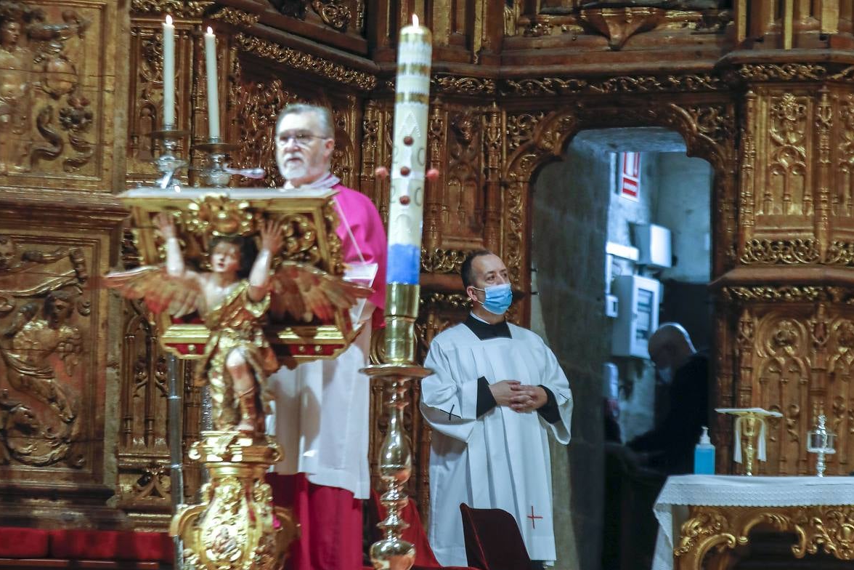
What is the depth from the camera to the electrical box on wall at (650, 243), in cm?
2464.1
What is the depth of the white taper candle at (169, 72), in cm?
1213.3
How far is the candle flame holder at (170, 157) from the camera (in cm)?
1222.7
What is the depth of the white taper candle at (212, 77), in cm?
1224.2
